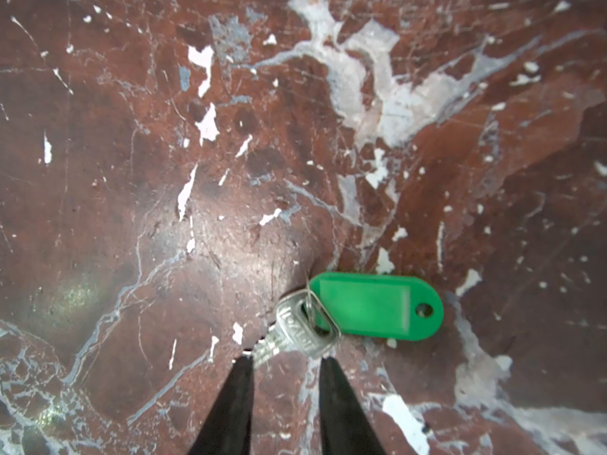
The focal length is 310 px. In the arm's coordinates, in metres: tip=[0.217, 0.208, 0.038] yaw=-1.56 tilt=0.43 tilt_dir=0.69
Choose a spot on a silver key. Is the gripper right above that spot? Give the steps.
Silver key: at (296, 331)
Going straight down, the gripper lands at: (297, 324)
Gap right in the image ≈ -0.001 m
Gap up in the image ≈ -0.003 m
Image right, in the arm's axes = (cos(yaw), sin(yaw)) = (cos(-1.56), sin(-1.56)) = (0.011, -1.000)
Image up, in the arm's axes = (-sin(yaw), cos(yaw)) = (1.000, 0.011)
Move = gap right × image right + gap up × image up = -0.001 × (0.011, -1.000) + (-0.003) × (1.000, 0.011) = (-0.003, 0.001) m
New position = tip + move = (0.217, 0.208) + (-0.003, 0.001) = (0.214, 0.209) m
Distance to move = √((-0.003)² + 0.001²) = 0.003 m
Lined up (within 0.02 m)? 0.003 < 0.02, so yes
